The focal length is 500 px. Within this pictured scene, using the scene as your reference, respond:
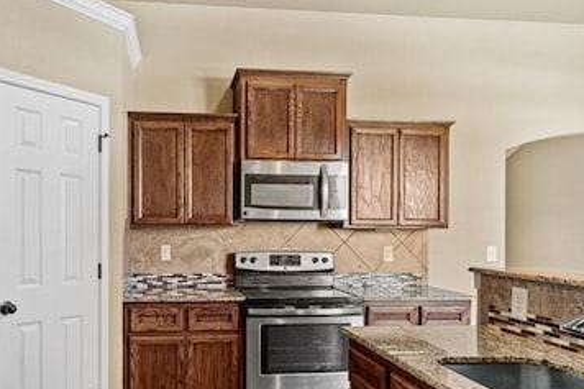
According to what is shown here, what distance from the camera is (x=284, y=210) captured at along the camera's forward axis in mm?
3660

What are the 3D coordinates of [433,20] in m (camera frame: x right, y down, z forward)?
(1.12, -1.41, 4.58)

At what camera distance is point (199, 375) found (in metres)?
3.13

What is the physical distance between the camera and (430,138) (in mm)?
4023

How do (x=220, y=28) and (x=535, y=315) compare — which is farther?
(x=220, y=28)

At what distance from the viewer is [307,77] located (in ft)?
12.2

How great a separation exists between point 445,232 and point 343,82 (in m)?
1.57

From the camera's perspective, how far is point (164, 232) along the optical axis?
12.3 ft

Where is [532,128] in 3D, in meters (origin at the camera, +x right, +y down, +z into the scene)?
(1.97, -0.53, 4.73)

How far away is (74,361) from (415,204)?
266cm

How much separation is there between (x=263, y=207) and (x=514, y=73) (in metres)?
2.55

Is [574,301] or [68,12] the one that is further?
[68,12]

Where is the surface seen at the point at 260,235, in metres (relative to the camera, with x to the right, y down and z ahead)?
(-0.27, 0.33, 3.96)

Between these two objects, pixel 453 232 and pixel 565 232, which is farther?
pixel 565 232

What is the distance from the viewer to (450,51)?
4.60 m

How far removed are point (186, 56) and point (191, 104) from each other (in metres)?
0.37

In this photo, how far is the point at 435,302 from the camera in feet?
11.9

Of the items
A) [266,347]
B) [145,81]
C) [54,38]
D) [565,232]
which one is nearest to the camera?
[54,38]

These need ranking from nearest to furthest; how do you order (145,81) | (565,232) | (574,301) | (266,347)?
(574,301) < (266,347) < (145,81) < (565,232)

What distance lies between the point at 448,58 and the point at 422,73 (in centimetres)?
26

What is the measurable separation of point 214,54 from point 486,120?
7.67ft

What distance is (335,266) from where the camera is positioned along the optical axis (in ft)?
13.5

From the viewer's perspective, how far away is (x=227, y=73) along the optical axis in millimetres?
4061
